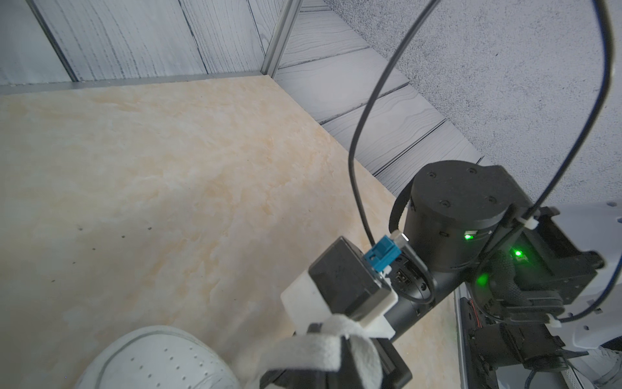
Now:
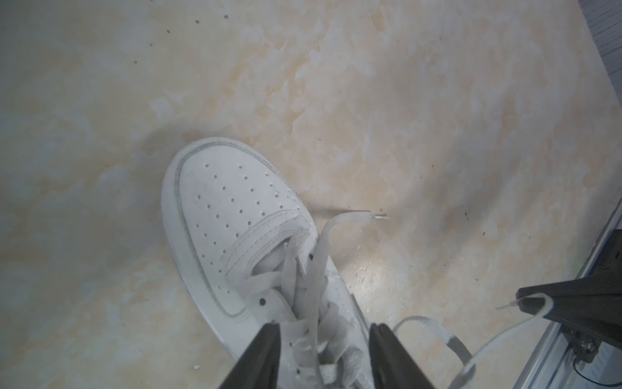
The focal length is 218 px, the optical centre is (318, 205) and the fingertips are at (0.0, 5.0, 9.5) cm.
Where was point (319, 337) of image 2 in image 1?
out of view
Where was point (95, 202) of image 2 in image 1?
out of view
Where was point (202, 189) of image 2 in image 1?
[127, 383]
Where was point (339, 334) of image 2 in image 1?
out of view
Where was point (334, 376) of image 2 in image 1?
out of view
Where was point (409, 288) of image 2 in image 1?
out of view
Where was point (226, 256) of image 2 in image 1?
out of view
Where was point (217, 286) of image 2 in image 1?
out of view
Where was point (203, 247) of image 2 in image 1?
out of view
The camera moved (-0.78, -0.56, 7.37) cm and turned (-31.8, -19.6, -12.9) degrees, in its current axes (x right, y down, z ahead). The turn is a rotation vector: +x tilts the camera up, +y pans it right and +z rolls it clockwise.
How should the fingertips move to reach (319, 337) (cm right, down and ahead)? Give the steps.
Match in image 1: out of view, so can't triangulate
Depth ≈ 10.8 cm
Right of the camera ≈ 0.1 cm
Down from the camera ≈ 6.1 cm
Offset = (right, down, depth) - fingertips = (0.1, 6.1, 10.8) - (0.0, 5.0, 9.5) = (0.1, 1.1, 1.3) cm
Between the fingers? maybe
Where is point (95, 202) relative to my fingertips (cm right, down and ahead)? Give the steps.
Match in image 1: out of view, so can't triangulate
Depth ≈ 14.9 cm
Right of the camera ≈ -15.4 cm
Down from the camera ≈ -0.3 cm
Offset = (right, down, depth) - fingertips = (-15.4, -0.3, 14.9) - (0.0, 5.0, 9.5) = (-15.4, -5.3, 5.4) cm
Between the fingers? no
